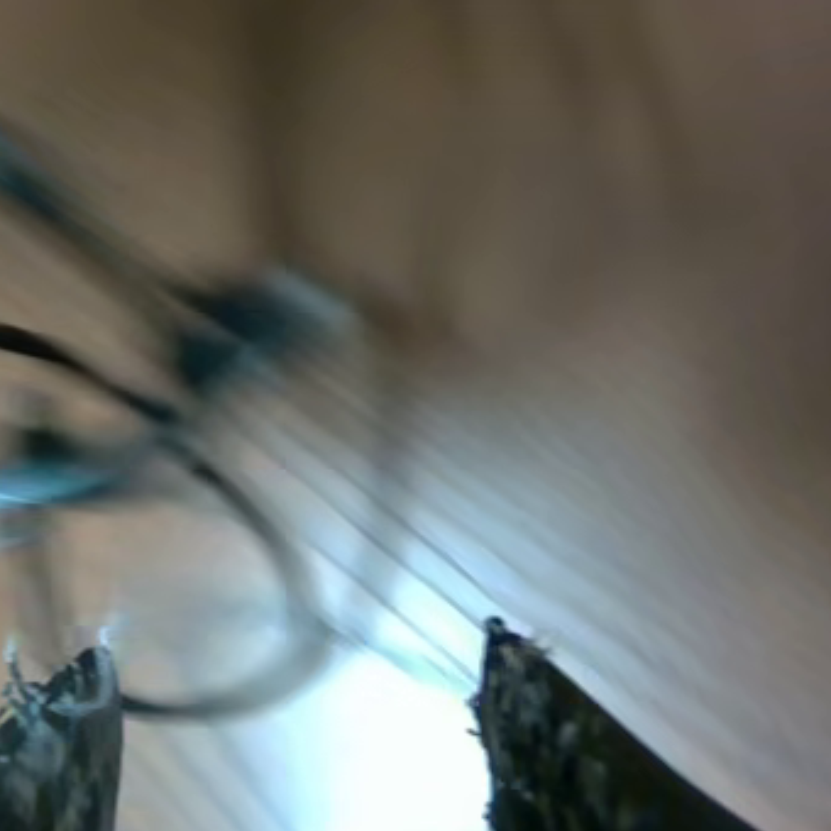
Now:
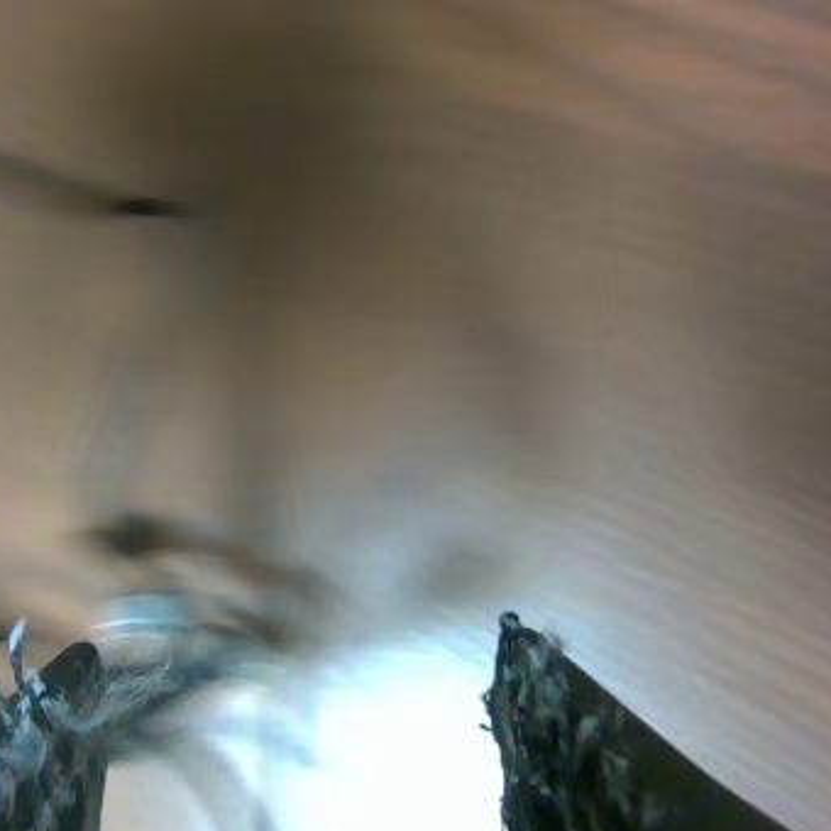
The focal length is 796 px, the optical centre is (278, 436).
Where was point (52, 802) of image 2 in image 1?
on the gripper
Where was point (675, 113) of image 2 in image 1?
out of view
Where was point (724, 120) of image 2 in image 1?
out of view
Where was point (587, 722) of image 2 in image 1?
on the gripper
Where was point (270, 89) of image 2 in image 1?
out of view
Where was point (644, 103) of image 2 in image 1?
out of view
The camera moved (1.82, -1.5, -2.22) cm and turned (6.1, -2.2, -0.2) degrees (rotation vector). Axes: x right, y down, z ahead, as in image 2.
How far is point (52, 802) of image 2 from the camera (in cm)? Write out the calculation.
In image 1: it moves with the camera, so can't triangulate
Estimated depth ~ 8.5 cm
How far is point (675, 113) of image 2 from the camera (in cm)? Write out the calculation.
In image 1: out of view, so can't triangulate
Estimated depth ~ 19.3 cm
